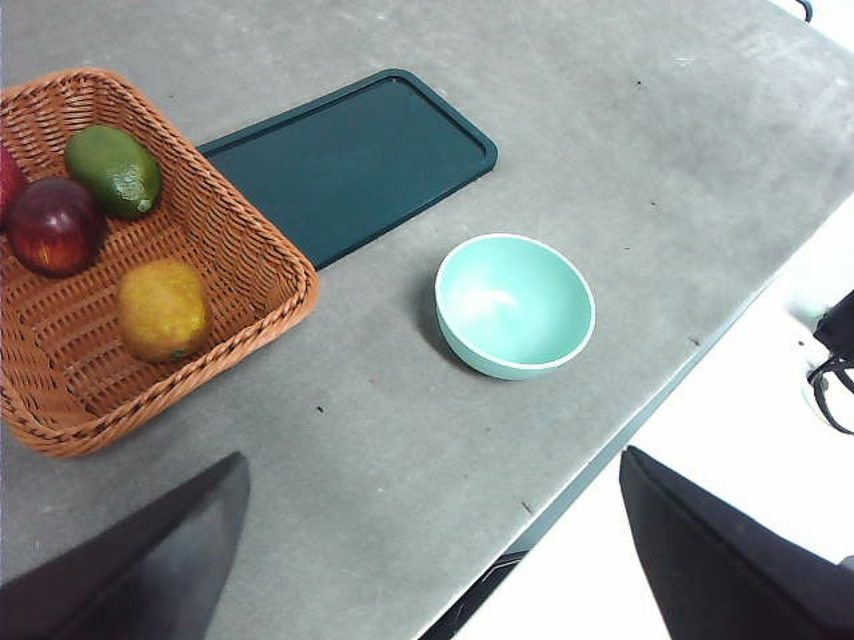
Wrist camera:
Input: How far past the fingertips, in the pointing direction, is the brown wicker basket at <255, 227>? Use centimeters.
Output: 31.3 cm
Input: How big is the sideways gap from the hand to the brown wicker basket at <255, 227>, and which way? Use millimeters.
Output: left: 127 mm
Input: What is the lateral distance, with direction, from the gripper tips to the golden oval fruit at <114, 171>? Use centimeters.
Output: left: 23.1 cm
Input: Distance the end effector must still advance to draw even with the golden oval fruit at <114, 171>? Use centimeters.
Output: 33.9 cm
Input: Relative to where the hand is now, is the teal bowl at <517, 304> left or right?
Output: right
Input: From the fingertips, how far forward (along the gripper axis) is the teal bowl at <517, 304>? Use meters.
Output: 0.365 m
